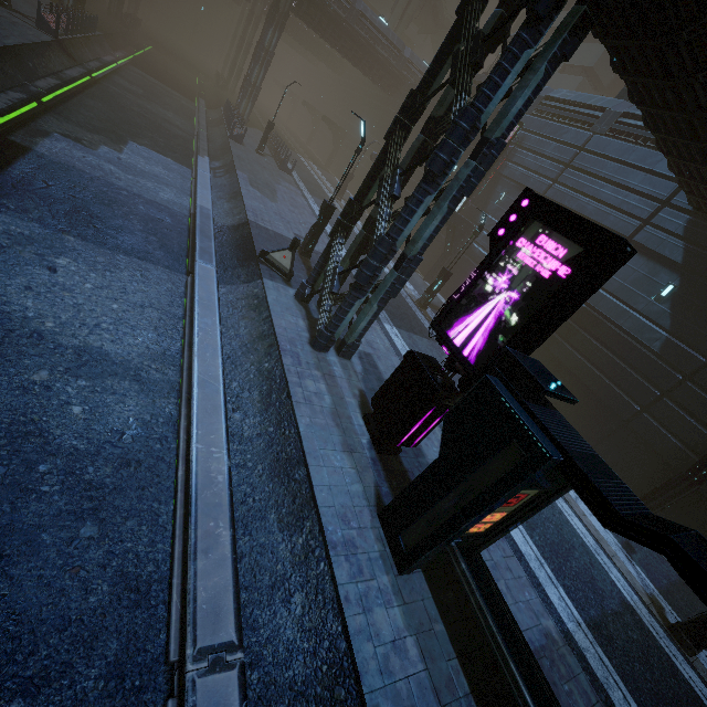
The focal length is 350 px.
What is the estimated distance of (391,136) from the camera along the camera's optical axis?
30.9 ft

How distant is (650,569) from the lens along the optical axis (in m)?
11.3

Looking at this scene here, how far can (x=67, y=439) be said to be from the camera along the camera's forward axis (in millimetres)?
5887

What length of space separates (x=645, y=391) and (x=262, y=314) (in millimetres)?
15636

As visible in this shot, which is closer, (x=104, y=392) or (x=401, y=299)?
(x=104, y=392)

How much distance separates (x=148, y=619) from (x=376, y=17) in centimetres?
4441

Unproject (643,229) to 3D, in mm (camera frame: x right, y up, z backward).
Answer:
(13202, 5658, -16094)

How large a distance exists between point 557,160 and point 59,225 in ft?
78.4

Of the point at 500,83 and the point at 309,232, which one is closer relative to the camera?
the point at 500,83

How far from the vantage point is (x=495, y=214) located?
23.3m

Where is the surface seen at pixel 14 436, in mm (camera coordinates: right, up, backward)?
(-5264, -1297, -5496)

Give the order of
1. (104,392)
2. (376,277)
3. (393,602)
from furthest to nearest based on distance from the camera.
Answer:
(376,277) → (104,392) → (393,602)

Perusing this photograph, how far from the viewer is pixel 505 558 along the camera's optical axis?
312 inches

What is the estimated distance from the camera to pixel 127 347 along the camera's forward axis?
7.99 meters

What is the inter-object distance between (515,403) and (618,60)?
1044cm

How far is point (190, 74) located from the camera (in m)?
51.2

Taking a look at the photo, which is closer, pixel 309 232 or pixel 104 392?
pixel 104 392

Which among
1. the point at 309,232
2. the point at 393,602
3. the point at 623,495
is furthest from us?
the point at 309,232

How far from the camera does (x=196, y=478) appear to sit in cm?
579

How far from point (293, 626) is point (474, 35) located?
1170 cm

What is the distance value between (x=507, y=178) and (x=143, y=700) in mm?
27480

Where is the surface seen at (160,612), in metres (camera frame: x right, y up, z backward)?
(-2.66, -3.58, -4.88)

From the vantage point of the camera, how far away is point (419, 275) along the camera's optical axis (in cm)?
2653
